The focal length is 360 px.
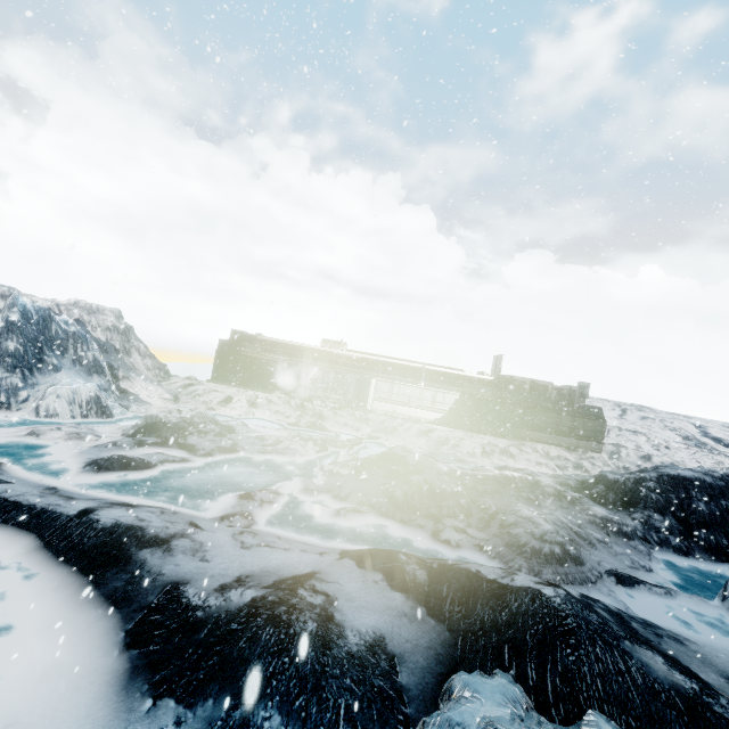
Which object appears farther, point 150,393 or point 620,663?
point 150,393

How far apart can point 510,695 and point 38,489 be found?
11672 millimetres

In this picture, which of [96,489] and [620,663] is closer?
[620,663]

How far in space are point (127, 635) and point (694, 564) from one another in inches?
685

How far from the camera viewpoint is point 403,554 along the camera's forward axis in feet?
28.4

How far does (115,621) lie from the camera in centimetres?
603

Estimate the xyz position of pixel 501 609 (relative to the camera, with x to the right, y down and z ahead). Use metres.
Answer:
(2.57, 4.59, 6.82)

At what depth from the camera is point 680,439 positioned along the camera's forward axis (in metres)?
38.5

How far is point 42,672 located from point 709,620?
576 inches

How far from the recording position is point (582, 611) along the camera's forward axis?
6.82 metres

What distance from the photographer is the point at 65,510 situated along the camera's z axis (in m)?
8.66

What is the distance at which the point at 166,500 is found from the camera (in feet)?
35.9

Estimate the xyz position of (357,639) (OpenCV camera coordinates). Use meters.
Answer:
(-0.12, 4.42, 5.86)

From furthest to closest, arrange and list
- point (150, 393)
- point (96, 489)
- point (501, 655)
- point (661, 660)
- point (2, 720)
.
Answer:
point (150, 393)
point (96, 489)
point (661, 660)
point (501, 655)
point (2, 720)

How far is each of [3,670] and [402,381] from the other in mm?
26689

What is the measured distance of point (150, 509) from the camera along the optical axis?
370 inches

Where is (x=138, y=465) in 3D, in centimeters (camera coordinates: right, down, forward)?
(-768, 342, 1238)

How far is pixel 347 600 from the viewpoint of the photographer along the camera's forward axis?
22.1ft

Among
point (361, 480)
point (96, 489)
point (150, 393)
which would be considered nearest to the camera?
point (96, 489)

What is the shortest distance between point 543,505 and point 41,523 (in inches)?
600

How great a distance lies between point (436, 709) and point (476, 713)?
0.79 m

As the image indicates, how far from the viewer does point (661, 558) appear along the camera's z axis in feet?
42.8

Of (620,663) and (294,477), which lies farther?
(294,477)
